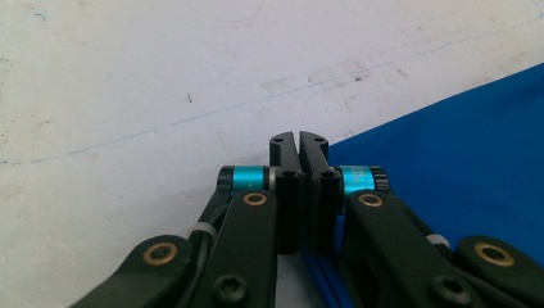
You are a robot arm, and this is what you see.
Not the pixel distance, the real one: how far is pixel column 445, row 204 from pixel column 51, row 53? Roughly is fine. 19 centimetres.
Depth of pixel column 141, row 253 from the viewer? Roughly is fine. 6 centimetres.
So how far away from us is pixel column 476, row 137 in this picture? Roughly is fine. 14 centimetres.
Give me the depth of pixel column 94, row 80. Roughly is fine. 13 centimetres.
Which is closest to the camera between pixel column 193, row 213 and pixel column 485, row 154? Pixel column 193, row 213.
Depth to pixel column 51, row 53, please. Roughly is fine. 14 centimetres.
